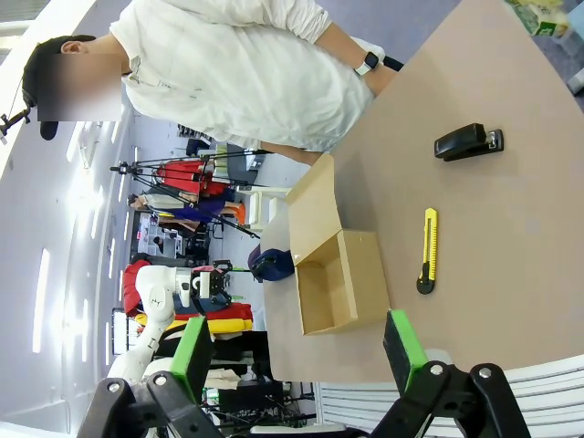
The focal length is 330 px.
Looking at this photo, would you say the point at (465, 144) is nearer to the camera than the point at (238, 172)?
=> Yes
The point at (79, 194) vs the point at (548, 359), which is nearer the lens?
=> point at (548, 359)
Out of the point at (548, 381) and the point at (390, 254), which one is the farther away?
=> point at (390, 254)
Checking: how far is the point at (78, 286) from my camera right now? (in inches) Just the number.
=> 169
